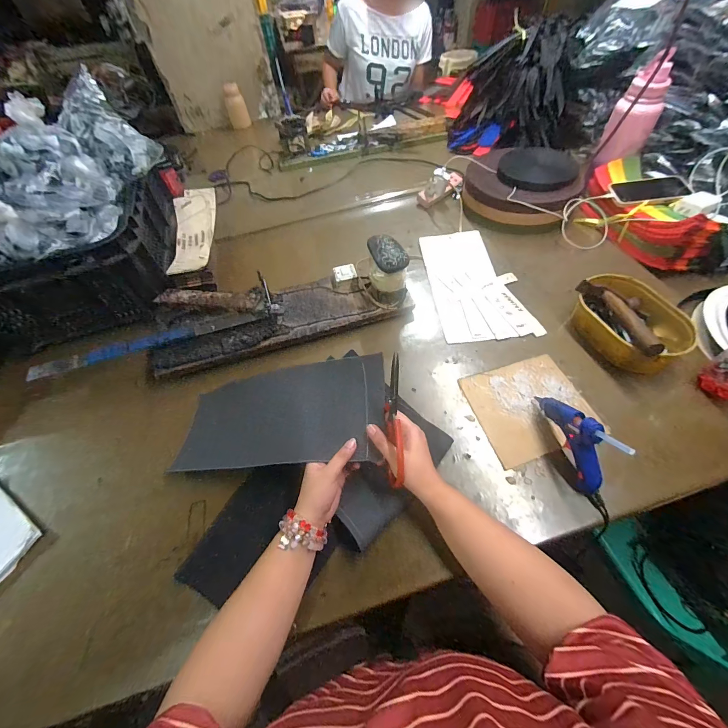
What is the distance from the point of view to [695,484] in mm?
451

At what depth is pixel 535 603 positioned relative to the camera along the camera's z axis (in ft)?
1.075

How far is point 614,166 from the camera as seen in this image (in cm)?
71.9

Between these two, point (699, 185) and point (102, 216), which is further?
point (699, 185)

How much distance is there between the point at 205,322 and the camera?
0.609m

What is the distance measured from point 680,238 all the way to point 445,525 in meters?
0.672

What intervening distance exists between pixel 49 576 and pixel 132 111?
1.733m

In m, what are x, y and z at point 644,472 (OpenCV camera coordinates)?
(0.404, 0.156, 0.465)

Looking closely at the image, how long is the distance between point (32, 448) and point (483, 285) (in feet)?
2.904

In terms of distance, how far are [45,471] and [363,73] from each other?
161.2 cm

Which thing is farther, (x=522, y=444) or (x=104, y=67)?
(x=104, y=67)

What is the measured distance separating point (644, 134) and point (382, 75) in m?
1.050

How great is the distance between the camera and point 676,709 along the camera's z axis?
21.1 cm

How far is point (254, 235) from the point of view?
83.1 centimetres

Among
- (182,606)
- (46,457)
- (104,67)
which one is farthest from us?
(104,67)

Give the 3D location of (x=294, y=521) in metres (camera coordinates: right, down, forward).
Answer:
(-0.085, 0.192, 0.395)

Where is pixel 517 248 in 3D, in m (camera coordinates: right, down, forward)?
(0.355, -0.266, 0.747)

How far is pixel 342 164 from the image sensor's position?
102.6 cm

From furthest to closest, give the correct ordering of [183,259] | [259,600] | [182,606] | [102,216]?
[183,259], [102,216], [182,606], [259,600]

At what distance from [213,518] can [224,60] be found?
4.857ft

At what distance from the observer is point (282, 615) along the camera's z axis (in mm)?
364

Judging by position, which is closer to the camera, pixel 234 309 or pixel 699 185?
pixel 234 309

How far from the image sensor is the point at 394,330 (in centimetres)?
64.9
